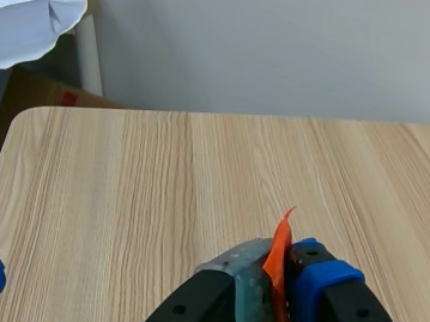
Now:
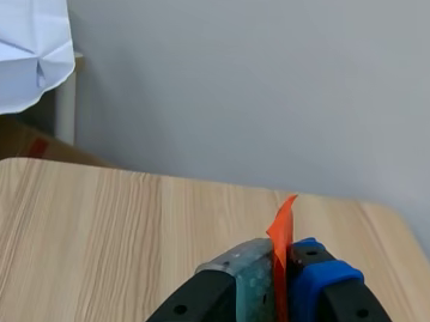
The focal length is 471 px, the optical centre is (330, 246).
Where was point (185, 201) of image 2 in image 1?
[216, 137]
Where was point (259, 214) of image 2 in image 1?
[296, 144]
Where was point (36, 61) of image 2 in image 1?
[47, 3]
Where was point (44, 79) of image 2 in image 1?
[59, 23]
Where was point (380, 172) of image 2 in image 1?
[426, 87]
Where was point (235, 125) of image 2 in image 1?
[263, 52]
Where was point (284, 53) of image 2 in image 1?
out of view
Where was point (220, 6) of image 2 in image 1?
out of view
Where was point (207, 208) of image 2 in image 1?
[241, 142]
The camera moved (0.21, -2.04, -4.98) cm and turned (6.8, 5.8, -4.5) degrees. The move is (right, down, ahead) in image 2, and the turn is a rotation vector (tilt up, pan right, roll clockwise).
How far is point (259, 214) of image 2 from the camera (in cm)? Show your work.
In image 1: (296, 144)
Lens distortion: small
Corrected for the turn = (296, 144) rotated by (-6.8, -5.8, 4.5) degrees = (255, 196)
Shift in y = 196 - 214 = -18 px
Pixels from centre = 196 - 246 = -50 px
Depth = (focal length * move down - pixels from centre * move ahead) / shift = (471 * (-2.04) - (-50) * (-4.98)) / (-18) = (-960.84 - 249) / (-18) = -1209.84 / (-18) = 67.2 cm
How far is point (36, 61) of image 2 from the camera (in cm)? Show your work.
In image 1: (47, 3)
Lens distortion: too large to triangulate
Depth by eye ≈ 69.4 cm
